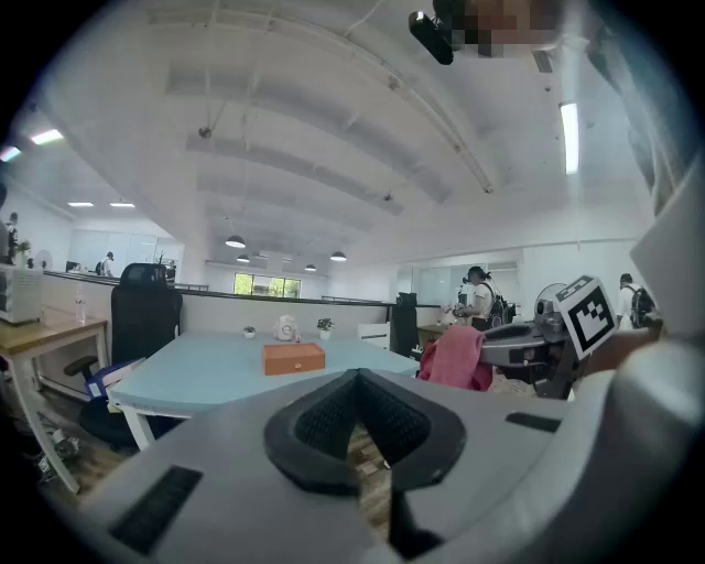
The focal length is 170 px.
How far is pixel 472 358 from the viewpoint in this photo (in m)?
0.17

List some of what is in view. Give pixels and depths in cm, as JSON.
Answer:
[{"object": "box", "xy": [294, 358], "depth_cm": 58.4}]

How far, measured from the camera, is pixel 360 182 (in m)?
3.53

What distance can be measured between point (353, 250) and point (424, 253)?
2764 millimetres

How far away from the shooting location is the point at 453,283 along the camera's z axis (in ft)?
15.59

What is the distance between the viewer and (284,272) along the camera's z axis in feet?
18.96

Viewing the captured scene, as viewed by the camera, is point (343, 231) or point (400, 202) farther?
point (343, 231)

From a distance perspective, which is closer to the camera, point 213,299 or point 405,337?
point 213,299

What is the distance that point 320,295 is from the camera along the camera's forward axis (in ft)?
19.51

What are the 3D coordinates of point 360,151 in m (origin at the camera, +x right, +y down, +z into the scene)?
(0.124, -2.302, 2.449)

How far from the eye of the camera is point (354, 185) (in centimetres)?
372.1

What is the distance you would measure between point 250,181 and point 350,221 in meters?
3.04

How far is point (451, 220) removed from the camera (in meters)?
3.39

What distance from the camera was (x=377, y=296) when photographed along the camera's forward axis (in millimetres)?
5332

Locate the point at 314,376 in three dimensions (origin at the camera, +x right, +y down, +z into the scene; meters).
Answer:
(-0.149, 0.356, 0.576)

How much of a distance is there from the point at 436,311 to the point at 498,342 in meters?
2.40

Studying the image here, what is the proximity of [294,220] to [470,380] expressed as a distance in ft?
18.19

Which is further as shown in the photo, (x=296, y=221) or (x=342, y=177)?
(x=296, y=221)
